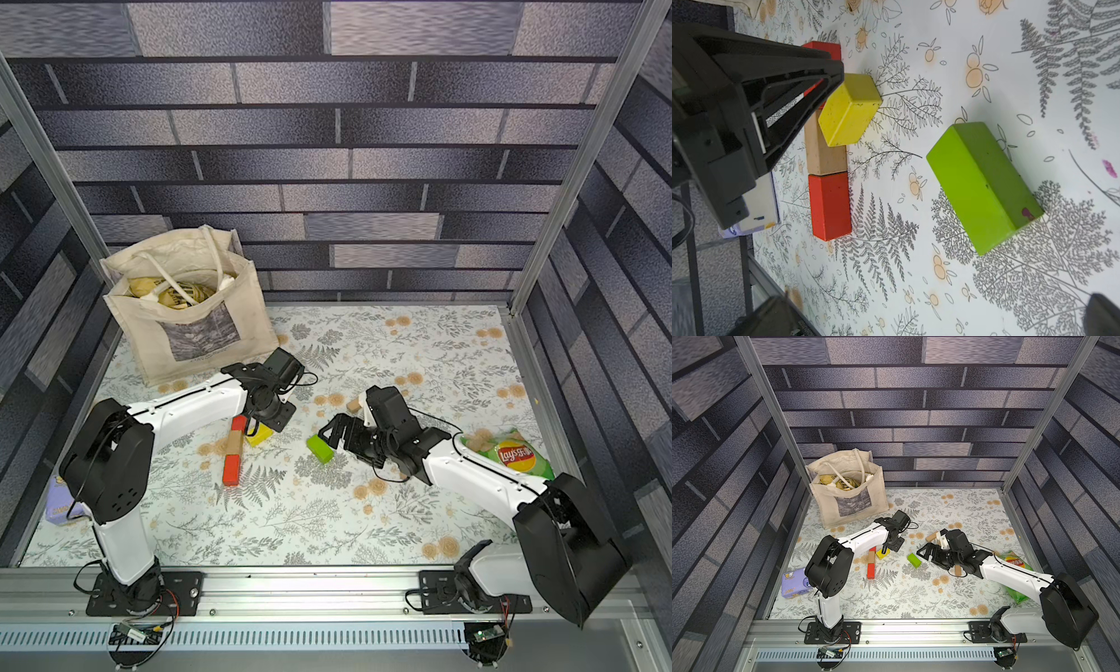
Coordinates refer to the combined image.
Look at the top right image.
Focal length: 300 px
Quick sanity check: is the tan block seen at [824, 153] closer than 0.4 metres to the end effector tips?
Yes.

